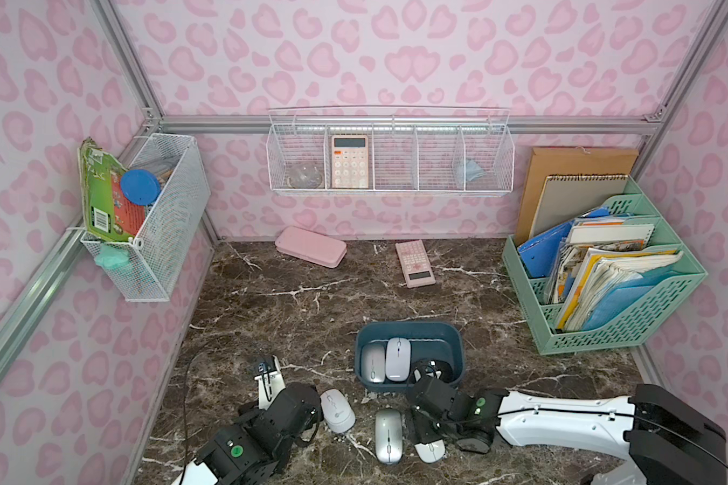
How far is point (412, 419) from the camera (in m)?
0.767
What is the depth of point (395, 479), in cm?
80.7
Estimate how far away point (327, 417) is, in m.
0.869
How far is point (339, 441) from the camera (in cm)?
85.3
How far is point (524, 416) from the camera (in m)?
0.557
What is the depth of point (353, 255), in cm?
119.4
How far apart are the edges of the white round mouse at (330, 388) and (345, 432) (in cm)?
10.0
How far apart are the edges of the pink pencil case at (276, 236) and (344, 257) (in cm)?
21.6
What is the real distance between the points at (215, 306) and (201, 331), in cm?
7.6
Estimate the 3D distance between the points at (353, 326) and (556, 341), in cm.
49.0
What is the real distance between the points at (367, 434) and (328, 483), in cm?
12.0
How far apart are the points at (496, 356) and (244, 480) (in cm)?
64.3
